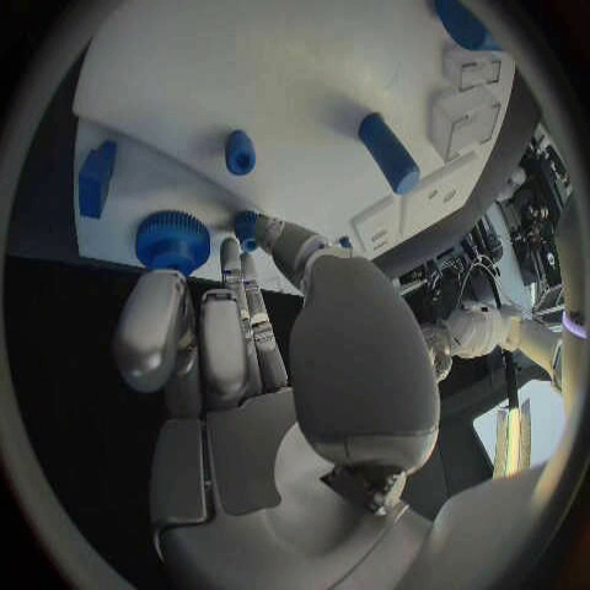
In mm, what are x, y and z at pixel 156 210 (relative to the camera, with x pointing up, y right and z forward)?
(44, -88, 82)

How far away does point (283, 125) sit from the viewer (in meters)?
0.062

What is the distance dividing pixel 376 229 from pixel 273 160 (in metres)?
0.161

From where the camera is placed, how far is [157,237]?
87 millimetres

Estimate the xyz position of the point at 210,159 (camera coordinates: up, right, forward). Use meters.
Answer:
(0.052, -0.038, 0.064)

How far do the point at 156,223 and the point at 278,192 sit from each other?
8.2 cm

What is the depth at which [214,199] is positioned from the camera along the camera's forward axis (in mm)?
97

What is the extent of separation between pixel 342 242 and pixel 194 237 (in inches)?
6.57

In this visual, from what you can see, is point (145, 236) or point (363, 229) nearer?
point (145, 236)

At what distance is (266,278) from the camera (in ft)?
0.764

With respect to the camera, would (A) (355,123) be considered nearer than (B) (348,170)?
Yes

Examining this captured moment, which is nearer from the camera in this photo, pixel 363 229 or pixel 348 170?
pixel 348 170

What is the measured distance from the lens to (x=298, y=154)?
0.079 m

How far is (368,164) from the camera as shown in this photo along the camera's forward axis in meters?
0.096

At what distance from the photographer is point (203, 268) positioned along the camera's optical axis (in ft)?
0.531

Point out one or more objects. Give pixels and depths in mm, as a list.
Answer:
- blue gear (171, 240): 93 mm

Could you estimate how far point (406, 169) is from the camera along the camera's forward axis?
5.6 cm
